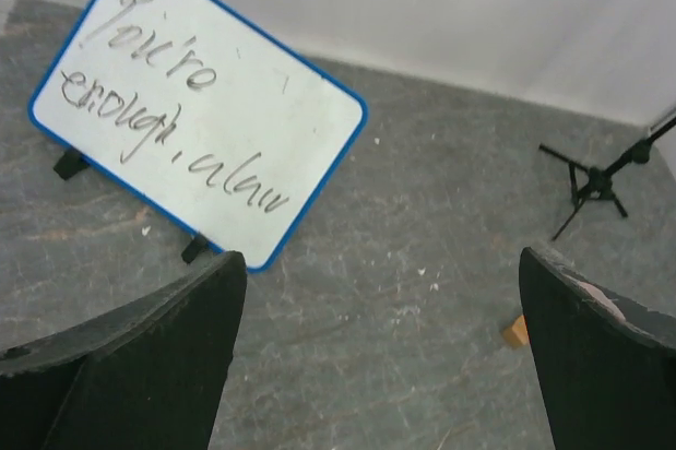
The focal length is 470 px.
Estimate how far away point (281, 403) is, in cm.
44.7
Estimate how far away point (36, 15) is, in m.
0.573
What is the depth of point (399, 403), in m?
0.489
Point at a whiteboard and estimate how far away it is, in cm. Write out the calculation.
Location: (197, 111)
Edges: (75, 28), (317, 193)
Apparent span = √((317 − 75)² + (193 − 28)²) = 293 px
True span ≈ 29.6 cm
Distance from the camera = focal length × true span / apparent span = 470 × 29.6 / 293 = 47.5 cm
